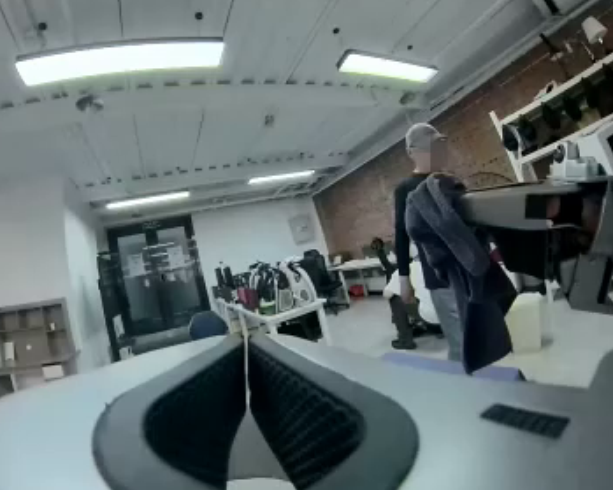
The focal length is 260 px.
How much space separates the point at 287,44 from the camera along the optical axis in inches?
73.92

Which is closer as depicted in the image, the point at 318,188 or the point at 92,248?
the point at 92,248

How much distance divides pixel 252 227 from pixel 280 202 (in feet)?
2.888

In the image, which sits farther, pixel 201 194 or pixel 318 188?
pixel 318 188

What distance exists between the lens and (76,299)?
2.312 metres

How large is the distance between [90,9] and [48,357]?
3275 millimetres

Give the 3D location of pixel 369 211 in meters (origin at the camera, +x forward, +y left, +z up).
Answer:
(5.322, -1.271, 0.645)

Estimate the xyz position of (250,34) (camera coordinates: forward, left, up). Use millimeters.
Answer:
(1618, 364, 1624)

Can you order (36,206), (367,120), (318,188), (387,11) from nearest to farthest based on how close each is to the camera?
(387,11) → (36,206) → (367,120) → (318,188)

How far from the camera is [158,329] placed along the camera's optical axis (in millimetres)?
4714

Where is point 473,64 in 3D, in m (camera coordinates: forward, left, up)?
(2.852, -2.330, 2.236)

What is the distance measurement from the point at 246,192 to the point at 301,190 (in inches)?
48.41

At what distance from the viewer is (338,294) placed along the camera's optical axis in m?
5.634

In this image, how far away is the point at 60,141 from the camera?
1.812 meters

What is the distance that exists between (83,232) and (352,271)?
5331 mm

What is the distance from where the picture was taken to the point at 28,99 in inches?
45.64

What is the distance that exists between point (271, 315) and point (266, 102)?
2.032 metres

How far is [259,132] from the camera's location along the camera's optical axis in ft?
10.973

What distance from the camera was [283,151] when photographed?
4291 mm

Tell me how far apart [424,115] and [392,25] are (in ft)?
6.507

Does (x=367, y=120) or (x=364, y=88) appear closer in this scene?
(x=364, y=88)

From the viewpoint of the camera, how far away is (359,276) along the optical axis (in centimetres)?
600.6

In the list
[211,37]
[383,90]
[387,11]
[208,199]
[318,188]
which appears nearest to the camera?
[211,37]
